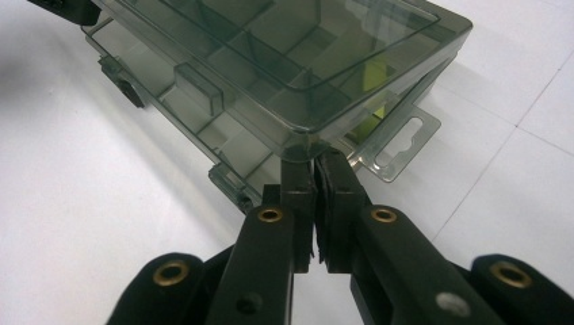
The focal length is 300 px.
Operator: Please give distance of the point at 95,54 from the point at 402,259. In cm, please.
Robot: ~28.7 centimetres
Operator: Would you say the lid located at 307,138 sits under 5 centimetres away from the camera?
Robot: No
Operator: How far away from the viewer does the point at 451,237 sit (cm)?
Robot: ~14.8 centimetres
